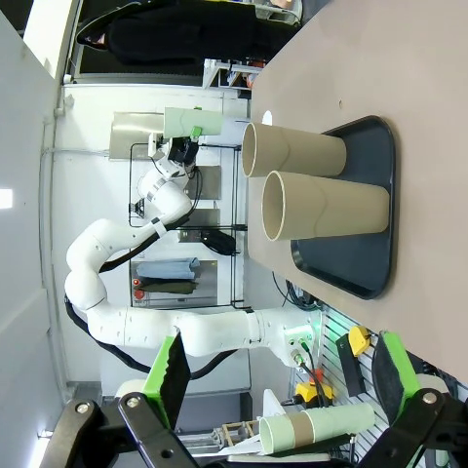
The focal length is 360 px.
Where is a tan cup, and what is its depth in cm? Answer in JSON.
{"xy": [303, 207], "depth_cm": 39.8}
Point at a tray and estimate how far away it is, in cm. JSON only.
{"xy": [353, 263], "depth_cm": 54.7}
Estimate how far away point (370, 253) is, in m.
0.505
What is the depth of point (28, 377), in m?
2.858
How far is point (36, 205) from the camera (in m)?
3.257
